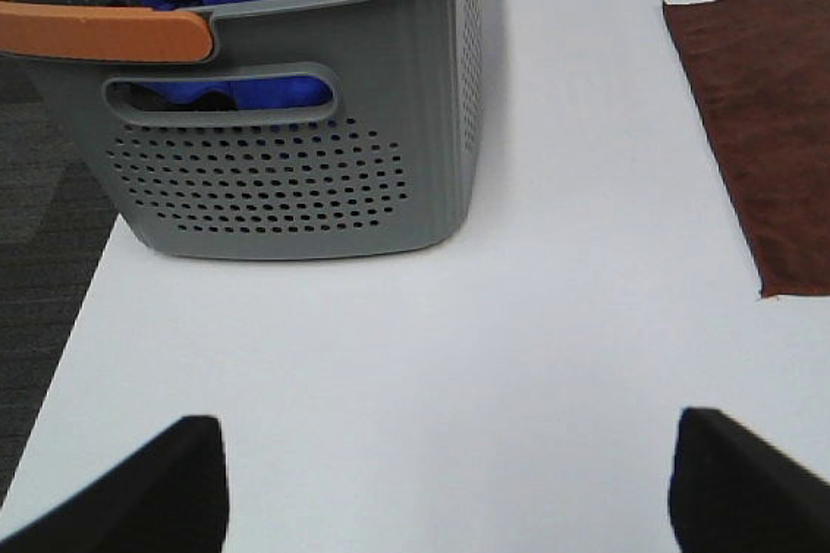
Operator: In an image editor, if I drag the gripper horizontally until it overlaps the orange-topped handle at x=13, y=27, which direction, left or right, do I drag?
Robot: Left
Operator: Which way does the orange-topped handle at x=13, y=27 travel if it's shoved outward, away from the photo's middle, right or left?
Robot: Left
